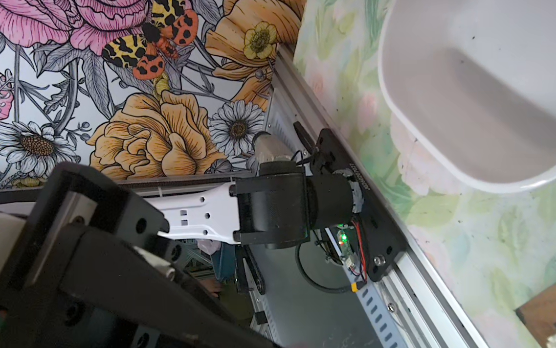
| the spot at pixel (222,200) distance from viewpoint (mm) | 353 |
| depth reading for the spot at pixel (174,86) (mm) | 590 |
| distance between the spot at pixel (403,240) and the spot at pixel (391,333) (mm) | 107 |
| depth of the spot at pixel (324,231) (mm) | 492 |
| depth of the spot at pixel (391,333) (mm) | 362 |
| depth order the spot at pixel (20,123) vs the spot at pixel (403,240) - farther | spot at pixel (20,123) |
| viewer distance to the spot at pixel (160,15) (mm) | 517 |
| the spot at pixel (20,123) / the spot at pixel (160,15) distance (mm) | 288 |
